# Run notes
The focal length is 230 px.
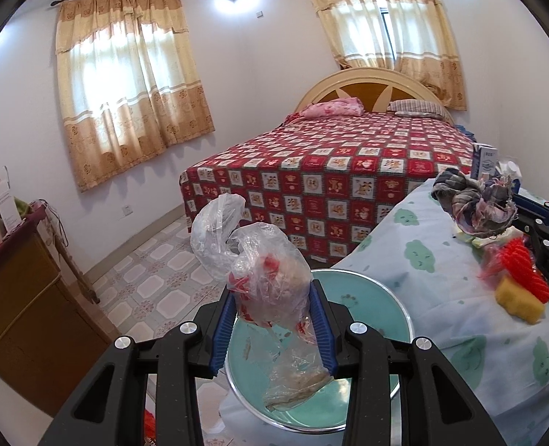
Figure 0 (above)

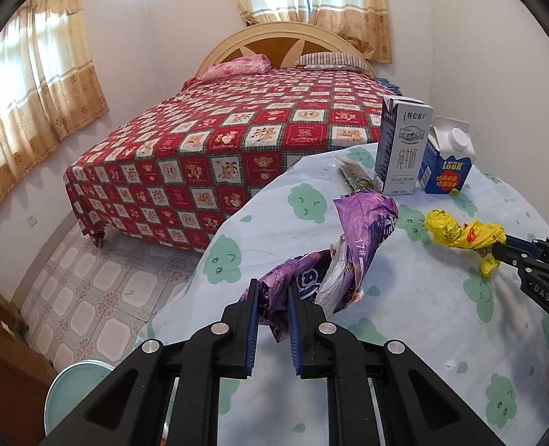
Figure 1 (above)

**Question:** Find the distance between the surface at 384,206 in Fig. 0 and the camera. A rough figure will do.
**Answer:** Around 71 centimeters.

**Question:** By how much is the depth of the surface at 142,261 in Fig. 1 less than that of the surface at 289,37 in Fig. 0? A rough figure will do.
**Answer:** 112 centimeters.

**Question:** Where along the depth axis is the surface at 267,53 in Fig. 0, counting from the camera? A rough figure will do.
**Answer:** Around 244 centimeters.

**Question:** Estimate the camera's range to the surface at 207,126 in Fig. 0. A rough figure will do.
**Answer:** Around 224 centimeters.

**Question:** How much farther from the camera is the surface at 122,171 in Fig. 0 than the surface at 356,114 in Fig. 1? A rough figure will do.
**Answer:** 103 centimeters.

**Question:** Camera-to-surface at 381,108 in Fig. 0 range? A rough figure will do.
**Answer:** Around 212 centimeters.

